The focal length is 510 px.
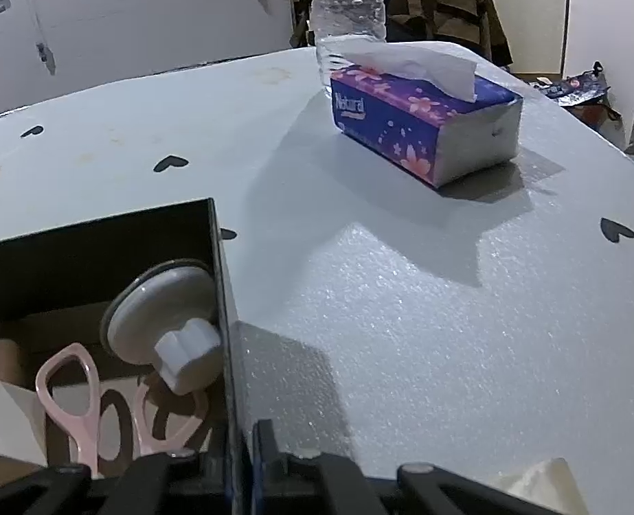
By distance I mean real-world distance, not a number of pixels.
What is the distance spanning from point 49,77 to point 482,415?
1.181 meters

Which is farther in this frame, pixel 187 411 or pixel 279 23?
pixel 279 23

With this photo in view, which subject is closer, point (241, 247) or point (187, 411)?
point (187, 411)

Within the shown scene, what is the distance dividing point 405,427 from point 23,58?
1.187 m

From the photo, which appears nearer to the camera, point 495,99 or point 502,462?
point 502,462

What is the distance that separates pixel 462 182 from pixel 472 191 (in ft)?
0.044

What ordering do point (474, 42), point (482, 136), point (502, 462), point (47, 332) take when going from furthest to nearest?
1. point (474, 42)
2. point (482, 136)
3. point (47, 332)
4. point (502, 462)

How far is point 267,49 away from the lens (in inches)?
44.25

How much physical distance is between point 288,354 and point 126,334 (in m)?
0.074

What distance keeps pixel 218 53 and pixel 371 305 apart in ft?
3.339

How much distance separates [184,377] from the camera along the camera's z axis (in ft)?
0.592

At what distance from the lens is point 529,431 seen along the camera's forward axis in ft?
0.606

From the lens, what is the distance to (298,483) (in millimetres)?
86

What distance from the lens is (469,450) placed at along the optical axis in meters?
0.180

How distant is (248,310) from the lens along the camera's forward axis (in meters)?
0.246

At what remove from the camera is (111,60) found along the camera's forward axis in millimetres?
1045

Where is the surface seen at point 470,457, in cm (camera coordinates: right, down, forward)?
(6.0, 7.4, 17.8)

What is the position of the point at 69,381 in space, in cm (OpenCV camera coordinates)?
(-11.3, 5.6, 21.0)

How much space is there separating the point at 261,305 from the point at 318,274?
36 millimetres

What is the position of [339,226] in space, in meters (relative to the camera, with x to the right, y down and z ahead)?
(0.013, -0.018, 0.298)

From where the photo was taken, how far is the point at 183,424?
0.188 meters

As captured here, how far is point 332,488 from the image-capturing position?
0.249 ft

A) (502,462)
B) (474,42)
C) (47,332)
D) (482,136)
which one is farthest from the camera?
(474,42)
